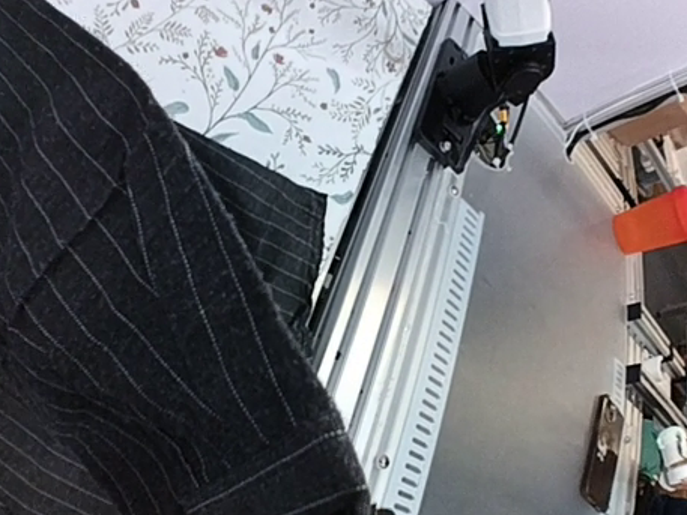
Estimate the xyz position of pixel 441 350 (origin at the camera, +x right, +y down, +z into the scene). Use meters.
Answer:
(0.084, 0.080, 0.429)

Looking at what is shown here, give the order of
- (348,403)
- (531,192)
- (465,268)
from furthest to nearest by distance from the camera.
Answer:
(531,192) → (465,268) → (348,403)

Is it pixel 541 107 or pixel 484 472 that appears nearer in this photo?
pixel 484 472

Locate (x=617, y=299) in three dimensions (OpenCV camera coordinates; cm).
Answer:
(42.2, 6.4, 71.3)

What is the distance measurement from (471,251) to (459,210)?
0.043 m

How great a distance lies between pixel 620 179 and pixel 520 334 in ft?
1.833

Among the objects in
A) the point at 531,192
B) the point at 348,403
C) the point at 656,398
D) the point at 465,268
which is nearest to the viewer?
the point at 348,403

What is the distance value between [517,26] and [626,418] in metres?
0.558

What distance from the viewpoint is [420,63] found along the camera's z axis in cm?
54.7

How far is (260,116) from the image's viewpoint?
384 millimetres

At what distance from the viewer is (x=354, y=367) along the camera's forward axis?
37.0 centimetres

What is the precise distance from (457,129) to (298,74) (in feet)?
0.627

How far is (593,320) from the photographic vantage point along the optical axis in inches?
25.08

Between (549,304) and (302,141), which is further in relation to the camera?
(549,304)

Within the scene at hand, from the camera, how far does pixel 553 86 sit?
0.715 meters

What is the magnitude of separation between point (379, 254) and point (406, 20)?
0.317 metres

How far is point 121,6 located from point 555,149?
0.616 m

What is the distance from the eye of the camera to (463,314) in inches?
18.23

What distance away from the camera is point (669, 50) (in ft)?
1.940

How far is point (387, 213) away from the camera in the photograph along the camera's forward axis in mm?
440

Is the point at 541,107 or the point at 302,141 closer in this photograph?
the point at 302,141

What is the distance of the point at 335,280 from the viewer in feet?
1.277

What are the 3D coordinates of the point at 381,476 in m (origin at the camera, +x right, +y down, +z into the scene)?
(0.027, 0.161, 0.353)
